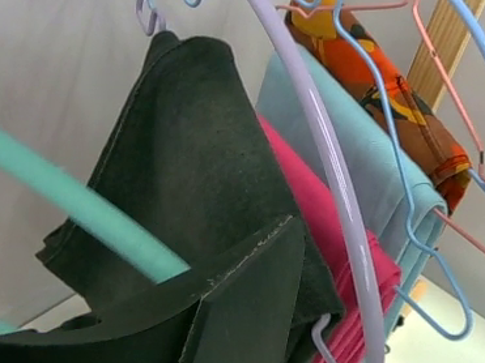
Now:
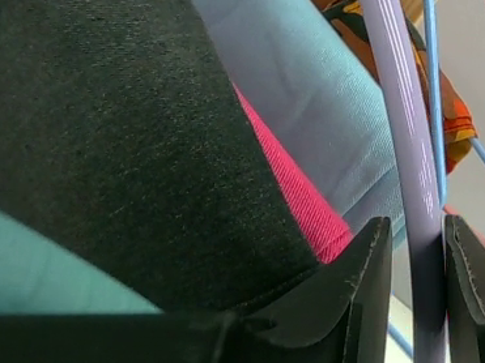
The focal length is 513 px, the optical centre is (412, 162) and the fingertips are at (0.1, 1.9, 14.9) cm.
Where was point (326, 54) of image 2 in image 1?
[359, 129]
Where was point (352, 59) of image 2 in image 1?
[377, 129]
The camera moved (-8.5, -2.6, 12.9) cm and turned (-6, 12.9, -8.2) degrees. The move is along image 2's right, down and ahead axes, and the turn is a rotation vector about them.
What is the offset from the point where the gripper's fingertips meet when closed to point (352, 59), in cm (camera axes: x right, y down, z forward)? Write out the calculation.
In image 1: (377, 129)
Lens distortion: small
With the camera's turn undone = (377, 129) rotated by (6, -12.9, 8.2) degrees = (266, 58)
Parallax in x = 266 - 352 = -86 px
Pixels from centre = 266 - 412 = -146 px
Depth = (focal length * move right - pixels from centre * move ahead) / parallax = (513 * (-8.5) - (-146) * 12.9) / (-86) = (-4360.5 - (-1883.4)) / (-86) = -2477.1 / (-86) = 28.8 cm
Right of the camera = (x - centre x) * depth / focal length = (352 - 412) * 28.8 / 513 = -3.4 cm
Down from the camera = (y - centre y) * depth / focal length = (59 - 162) * 28.8 / 513 = -5.8 cm
From the fingertips = (right, down, depth) - fingertips = (-3.4, -5.8, 28.8) - (0.1, 1.9, 14.9) = (-3.5, -7.7, 13.9) cm
Between the fingers? no
